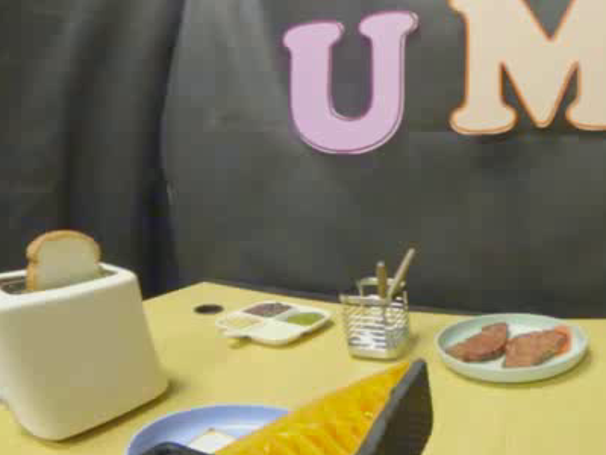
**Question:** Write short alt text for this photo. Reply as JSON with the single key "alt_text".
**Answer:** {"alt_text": "A yellow table with a white toaster, plates of food, a sauce tray and a utensil holder in front of a dark backdrop with large letters."}

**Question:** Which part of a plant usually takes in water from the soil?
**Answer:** The roots

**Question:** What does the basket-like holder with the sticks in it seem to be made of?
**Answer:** Metal, possibly wire mesh

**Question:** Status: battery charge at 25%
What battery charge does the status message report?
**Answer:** The battery charge is reported as 25%.

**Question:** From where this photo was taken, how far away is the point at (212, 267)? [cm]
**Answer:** 120.2 centimetres, roughly.

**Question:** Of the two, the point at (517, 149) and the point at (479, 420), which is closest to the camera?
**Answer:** The closer one is the point at (479, 420).

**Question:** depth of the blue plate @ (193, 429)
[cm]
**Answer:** Roughly 48.2 centimetres.

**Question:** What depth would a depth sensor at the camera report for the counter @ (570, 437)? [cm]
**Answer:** 38.9 centimetres or so.

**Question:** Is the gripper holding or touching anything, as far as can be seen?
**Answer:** Nothing that can be clearly seen

